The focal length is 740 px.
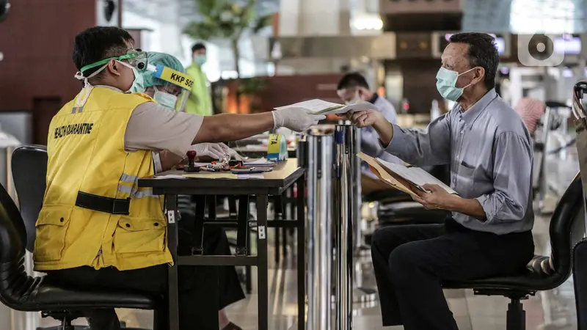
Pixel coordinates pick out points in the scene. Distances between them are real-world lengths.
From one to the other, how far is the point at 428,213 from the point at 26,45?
8415mm

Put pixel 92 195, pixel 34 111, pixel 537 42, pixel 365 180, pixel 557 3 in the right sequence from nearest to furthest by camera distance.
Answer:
pixel 92 195 < pixel 365 180 < pixel 34 111 < pixel 537 42 < pixel 557 3

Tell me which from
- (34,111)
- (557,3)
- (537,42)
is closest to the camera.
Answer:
(34,111)

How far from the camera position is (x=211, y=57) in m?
19.2

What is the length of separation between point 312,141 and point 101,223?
2.50 feet

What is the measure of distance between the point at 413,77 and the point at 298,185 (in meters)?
10.6

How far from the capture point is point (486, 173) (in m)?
2.62

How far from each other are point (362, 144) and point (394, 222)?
37.0 inches

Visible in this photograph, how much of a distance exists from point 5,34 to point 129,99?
30.7ft

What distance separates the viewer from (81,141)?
7.47ft

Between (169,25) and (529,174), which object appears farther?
(169,25)

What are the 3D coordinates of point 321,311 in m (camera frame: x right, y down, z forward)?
(0.10, 0.52, 2.64)

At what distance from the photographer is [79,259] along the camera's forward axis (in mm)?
2264

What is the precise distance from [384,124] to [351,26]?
41.4 feet

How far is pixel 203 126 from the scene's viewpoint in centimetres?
232

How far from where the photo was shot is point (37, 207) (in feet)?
9.23

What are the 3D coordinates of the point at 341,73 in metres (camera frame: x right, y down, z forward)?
(0.86, -1.64, 13.37)

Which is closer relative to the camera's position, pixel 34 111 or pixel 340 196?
pixel 340 196

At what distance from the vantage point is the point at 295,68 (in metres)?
13.9

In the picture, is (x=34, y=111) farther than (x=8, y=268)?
Yes

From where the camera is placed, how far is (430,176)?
2.64 m

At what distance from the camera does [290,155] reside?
12.1 ft

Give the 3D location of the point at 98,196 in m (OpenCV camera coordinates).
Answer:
(-0.59, 0.10, 2.25)
